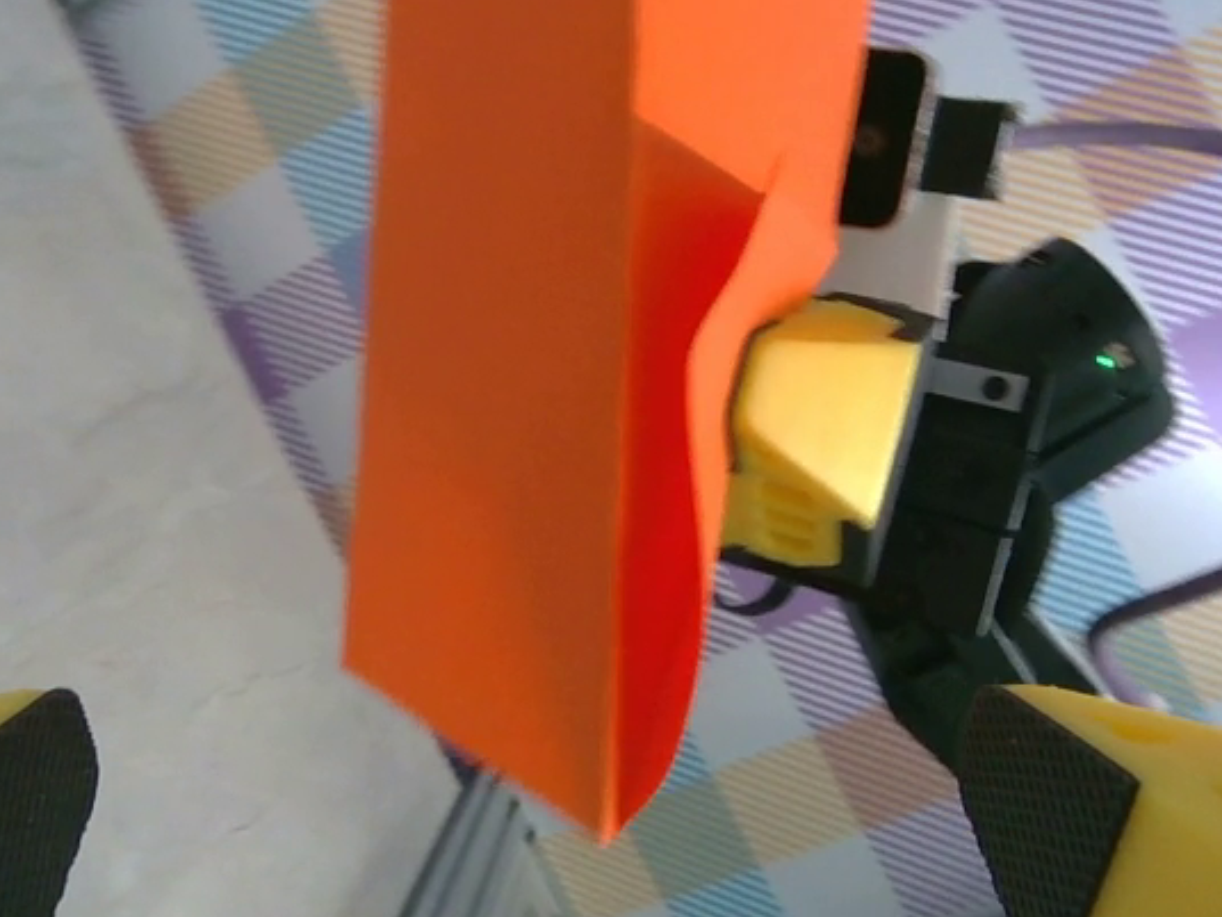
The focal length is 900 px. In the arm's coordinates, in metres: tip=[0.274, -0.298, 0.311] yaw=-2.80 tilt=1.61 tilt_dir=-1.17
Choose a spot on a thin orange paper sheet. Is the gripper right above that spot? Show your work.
Thin orange paper sheet: at (525, 614)
Spot straight below the gripper: left of the picture
Gap right in the picture ≈ 0.011 m
Gap up in the picture ≈ 0.039 m
Picture right, in the arm's axes = (cos(yaw), sin(yaw)) = (cos(-2.80), sin(-2.80)) = (-0.942, -0.335)
Picture up, in the arm's axes = (-sin(yaw), cos(yaw)) = (0.335, -0.942)
Move = gap right × picture right + gap up × picture up = 0.011 × (-0.942, -0.335) + 0.039 × (0.335, -0.942) = (0.003, -0.040) m
Target = tip + move = (0.274, -0.298) + (0.003, -0.040) = (0.277, -0.338) m
Length of the move = √(0.003² + (-0.040)²) = 0.040 m
Lined up (within 0.02 m)? 0.040 ≥ 0.02, so no
